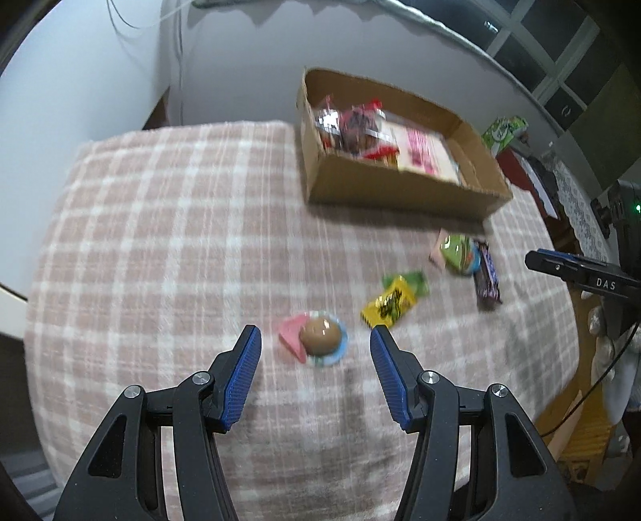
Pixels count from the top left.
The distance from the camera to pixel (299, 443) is 13.8 cm.
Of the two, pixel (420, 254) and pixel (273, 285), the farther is pixel (420, 254).
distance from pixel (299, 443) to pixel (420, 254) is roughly 19.8 cm
